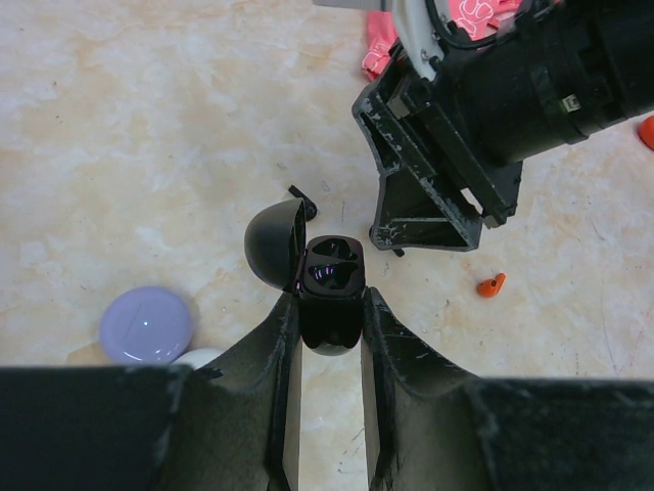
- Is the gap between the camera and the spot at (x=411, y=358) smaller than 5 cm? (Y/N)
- N.
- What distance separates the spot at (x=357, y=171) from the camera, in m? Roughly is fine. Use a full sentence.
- The camera is separated from the spot at (x=357, y=171) by 0.34 m.
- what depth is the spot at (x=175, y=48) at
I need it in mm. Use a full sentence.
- The camera sees the spot at (x=175, y=48) at a depth of 343 mm.
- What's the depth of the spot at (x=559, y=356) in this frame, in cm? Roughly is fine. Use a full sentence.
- The spot at (x=559, y=356) is at a depth of 31 cm.
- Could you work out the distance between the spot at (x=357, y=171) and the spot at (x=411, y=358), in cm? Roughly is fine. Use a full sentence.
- distance from the spot at (x=357, y=171) to the spot at (x=411, y=358) is roughly 27 cm
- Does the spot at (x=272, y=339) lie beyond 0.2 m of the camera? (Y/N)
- N.
